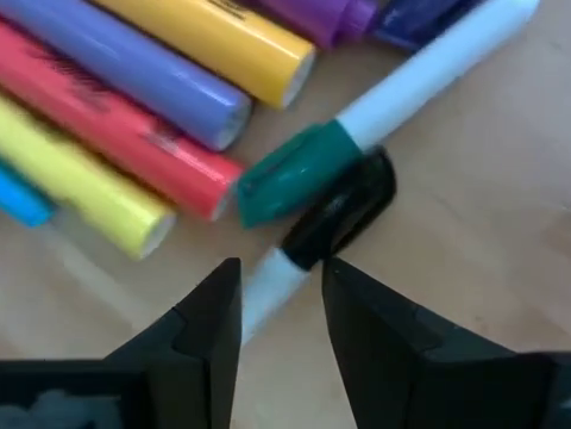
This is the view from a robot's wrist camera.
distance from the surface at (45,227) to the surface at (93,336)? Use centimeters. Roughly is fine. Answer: 4
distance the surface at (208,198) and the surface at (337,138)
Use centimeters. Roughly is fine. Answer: 4
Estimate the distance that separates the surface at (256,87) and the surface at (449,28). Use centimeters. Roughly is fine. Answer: 5
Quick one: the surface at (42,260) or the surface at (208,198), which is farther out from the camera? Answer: surface at (42,260)
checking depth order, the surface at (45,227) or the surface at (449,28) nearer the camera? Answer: surface at (449,28)
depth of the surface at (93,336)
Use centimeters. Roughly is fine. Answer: 14
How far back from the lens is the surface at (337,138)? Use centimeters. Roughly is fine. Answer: 10
